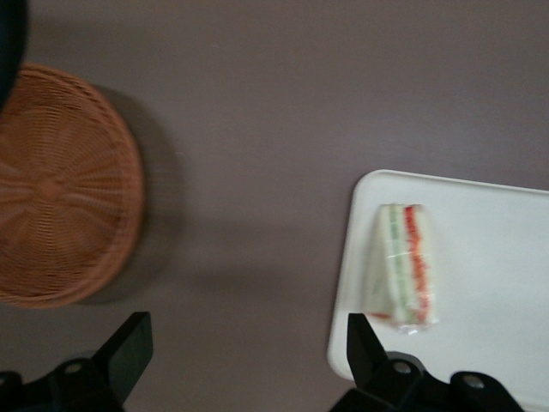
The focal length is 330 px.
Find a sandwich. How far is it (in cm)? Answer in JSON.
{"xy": [403, 266], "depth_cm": 33.1}
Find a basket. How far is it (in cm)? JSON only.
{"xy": [63, 185], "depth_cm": 43.3}
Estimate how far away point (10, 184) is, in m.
0.442
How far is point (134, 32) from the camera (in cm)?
42.3
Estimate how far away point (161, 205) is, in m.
0.436
